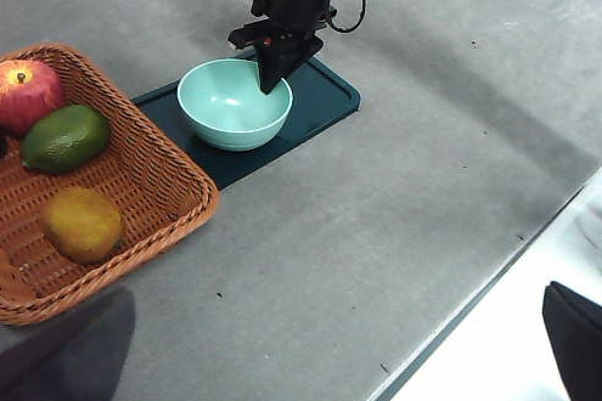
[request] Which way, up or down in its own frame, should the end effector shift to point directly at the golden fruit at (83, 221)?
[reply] down
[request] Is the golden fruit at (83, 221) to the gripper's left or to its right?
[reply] left
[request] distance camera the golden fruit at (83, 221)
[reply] 46.2 cm
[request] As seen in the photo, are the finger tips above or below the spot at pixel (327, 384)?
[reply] above
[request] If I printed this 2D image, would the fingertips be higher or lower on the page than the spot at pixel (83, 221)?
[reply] lower
